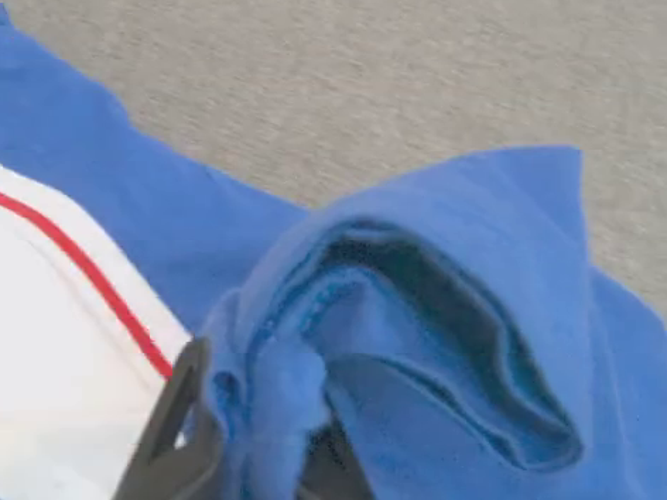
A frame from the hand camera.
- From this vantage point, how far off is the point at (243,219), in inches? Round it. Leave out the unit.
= 9
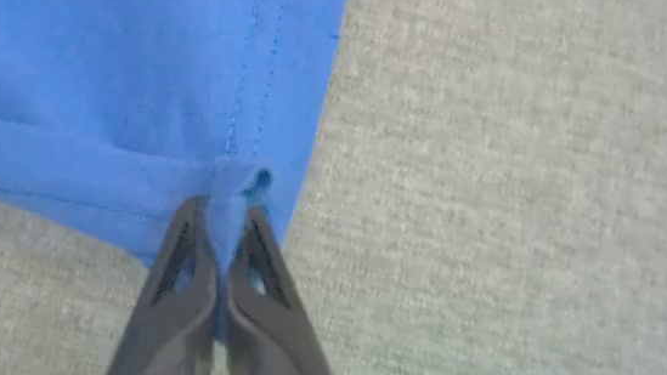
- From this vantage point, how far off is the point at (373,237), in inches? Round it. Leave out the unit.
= 5
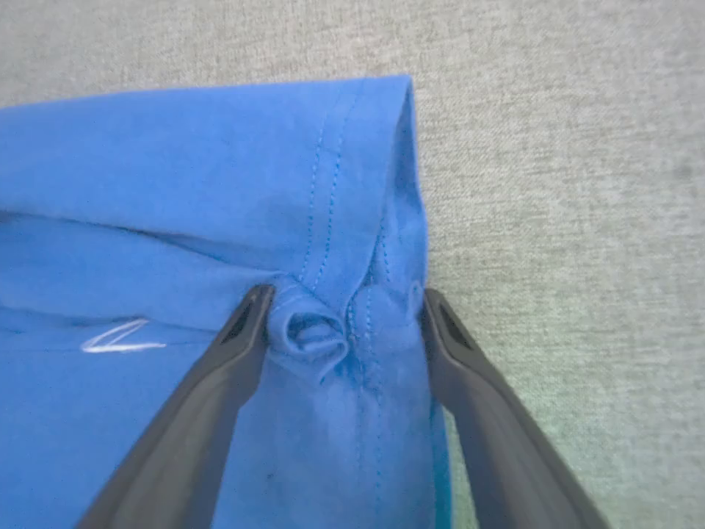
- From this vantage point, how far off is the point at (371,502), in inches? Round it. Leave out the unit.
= 4
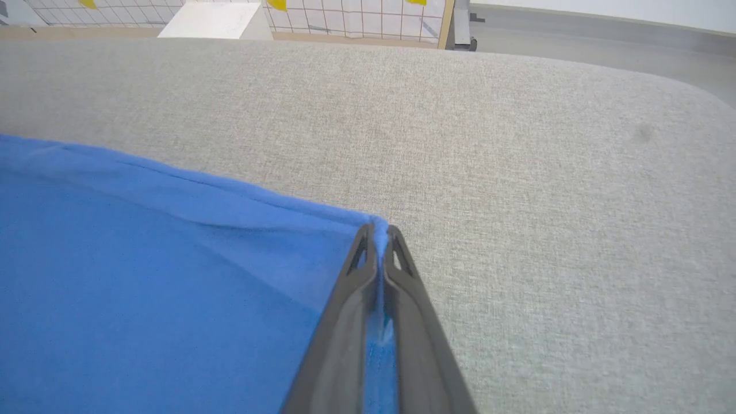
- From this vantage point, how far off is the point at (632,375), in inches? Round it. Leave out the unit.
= 5
